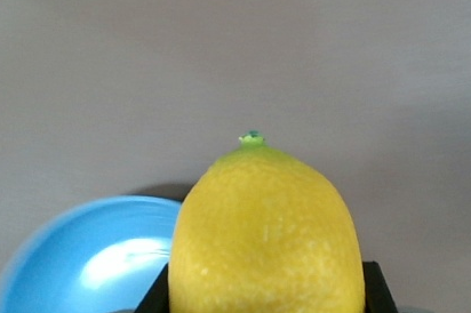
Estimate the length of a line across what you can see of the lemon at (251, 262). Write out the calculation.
Actual span ≈ 5.7 cm
Opposite edges: (169, 262), (361, 262)
Span in pixels = 361 - 169 = 192 px
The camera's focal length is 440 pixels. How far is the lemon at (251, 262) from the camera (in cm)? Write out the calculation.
Distance = focal length · actual span / span in pixels = 440 · 5.7 / 192 = 13.1 cm
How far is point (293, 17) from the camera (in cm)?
26.6
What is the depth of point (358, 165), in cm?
26.1
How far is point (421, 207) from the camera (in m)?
0.256
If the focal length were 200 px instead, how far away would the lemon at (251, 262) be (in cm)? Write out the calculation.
Distance = focal length · actual span / span in pixels = 200 · 5.7 / 192 = 5.9 cm
